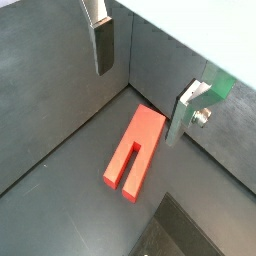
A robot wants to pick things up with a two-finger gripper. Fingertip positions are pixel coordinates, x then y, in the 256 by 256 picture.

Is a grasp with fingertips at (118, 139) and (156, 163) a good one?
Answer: Yes

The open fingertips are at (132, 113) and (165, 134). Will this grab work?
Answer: No

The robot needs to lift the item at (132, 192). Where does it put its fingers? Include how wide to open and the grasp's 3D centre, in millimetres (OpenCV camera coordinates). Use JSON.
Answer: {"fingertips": [[119, 139], [156, 161]], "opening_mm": 85, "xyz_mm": [25, 32, 321]}

